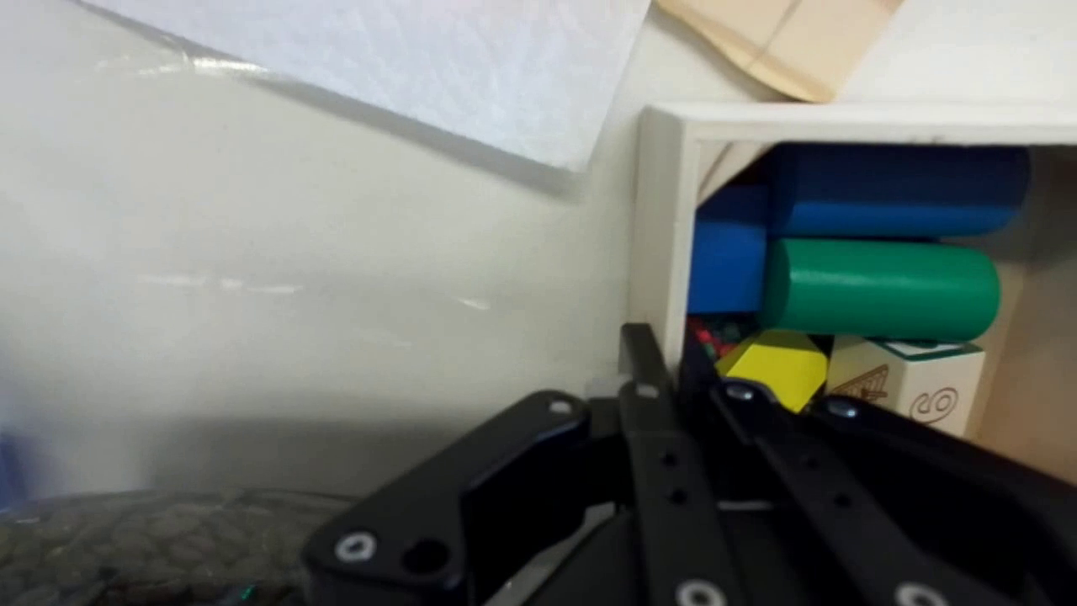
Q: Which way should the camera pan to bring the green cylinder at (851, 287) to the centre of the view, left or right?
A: right
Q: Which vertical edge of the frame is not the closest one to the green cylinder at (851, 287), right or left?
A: left
